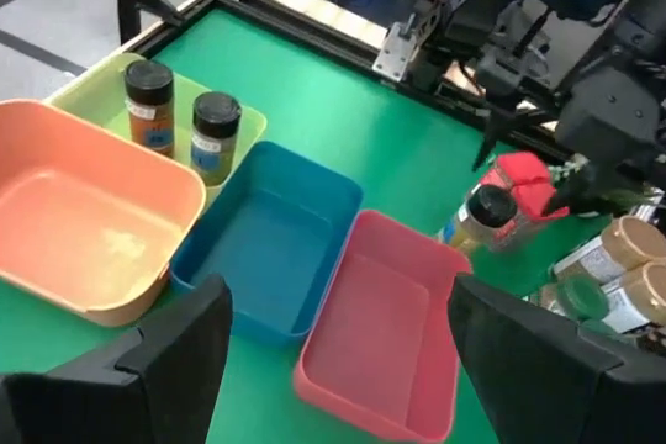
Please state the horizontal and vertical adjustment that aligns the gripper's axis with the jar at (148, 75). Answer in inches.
To line the gripper up with the jar at (148, 75) in its own frame, it should move 6.1 inches to the left and 2.4 inches up.
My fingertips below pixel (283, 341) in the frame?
No.
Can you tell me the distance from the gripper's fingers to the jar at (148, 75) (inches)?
Estimated at 13.6 inches.
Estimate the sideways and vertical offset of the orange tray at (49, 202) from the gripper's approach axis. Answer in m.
Go 0.258 meters to the left and 0.055 meters down.
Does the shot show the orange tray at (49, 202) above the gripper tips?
Yes.
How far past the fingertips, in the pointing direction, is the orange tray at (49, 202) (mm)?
Roughly 275 millimeters ahead of the tips.
